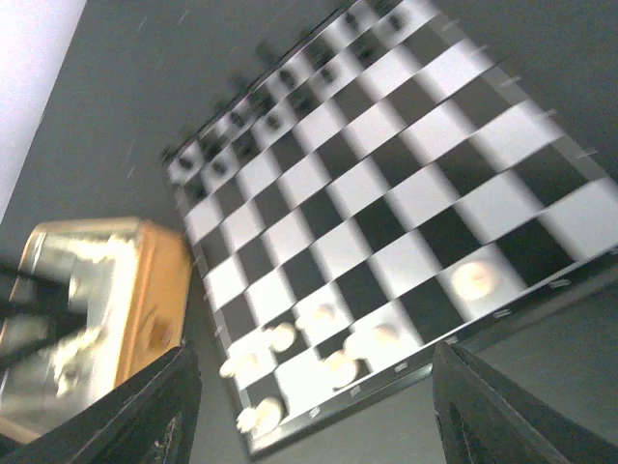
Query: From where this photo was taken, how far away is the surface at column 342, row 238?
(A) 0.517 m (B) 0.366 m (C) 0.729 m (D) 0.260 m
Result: D
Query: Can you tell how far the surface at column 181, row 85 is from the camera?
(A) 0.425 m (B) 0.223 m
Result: A
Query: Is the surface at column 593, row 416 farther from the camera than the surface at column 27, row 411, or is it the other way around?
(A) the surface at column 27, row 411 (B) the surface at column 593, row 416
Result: A
